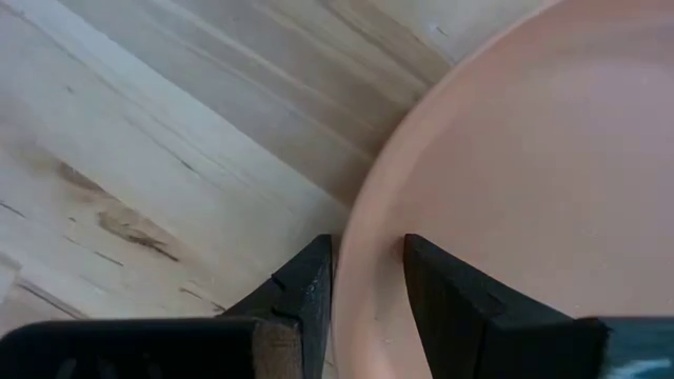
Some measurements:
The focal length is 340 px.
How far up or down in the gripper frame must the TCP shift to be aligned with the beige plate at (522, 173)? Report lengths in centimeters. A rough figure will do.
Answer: Up by 2 centimetres
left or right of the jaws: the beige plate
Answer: Right
